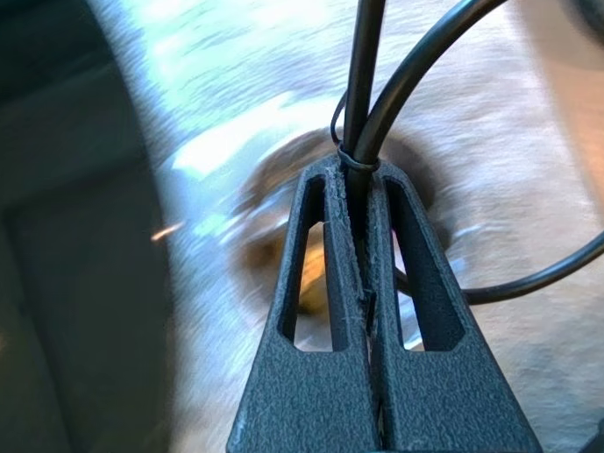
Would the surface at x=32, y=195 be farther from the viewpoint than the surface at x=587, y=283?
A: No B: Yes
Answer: A
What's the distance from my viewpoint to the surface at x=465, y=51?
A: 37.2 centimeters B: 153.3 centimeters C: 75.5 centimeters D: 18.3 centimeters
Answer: C
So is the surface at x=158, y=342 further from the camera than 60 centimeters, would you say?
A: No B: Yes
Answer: A
